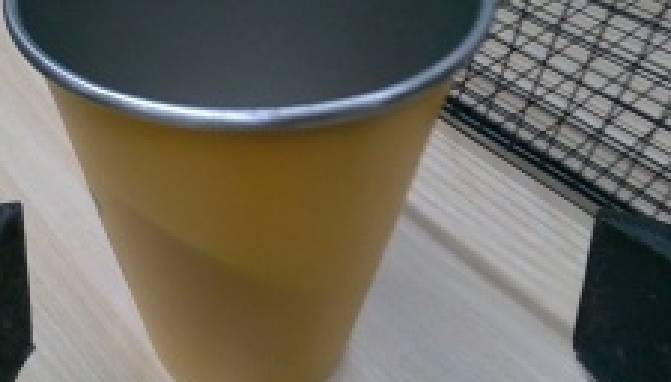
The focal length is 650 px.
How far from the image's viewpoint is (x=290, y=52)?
0.17 m

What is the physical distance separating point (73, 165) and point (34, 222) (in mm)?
29

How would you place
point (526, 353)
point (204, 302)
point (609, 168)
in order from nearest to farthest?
point (204, 302), point (526, 353), point (609, 168)

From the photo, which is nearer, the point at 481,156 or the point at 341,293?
the point at 341,293

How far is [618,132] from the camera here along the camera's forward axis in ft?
0.90

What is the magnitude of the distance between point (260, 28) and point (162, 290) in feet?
0.24

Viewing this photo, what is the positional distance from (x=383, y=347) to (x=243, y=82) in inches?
3.42

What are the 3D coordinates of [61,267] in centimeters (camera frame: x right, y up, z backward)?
(-8.9, -2.5, -19.9)

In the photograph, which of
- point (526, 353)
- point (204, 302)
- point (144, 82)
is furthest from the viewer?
point (526, 353)

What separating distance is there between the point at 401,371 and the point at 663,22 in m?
0.24

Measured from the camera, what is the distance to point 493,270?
0.22m

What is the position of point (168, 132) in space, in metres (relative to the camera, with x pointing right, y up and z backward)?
(-0.024, 0.008, -0.089)

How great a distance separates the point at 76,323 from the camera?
186mm

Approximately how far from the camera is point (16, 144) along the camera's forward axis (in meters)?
0.23

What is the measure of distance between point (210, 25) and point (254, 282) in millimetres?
72

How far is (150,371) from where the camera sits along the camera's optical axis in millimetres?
178

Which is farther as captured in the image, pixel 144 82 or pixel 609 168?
pixel 609 168

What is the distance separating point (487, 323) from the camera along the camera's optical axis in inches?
8.04

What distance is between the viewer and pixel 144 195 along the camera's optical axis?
0.340 ft

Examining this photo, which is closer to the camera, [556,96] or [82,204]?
[82,204]

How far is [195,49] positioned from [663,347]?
0.12 meters

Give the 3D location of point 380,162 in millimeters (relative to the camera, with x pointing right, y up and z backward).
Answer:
(7, 5, -106)

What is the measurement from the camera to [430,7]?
0.13 meters
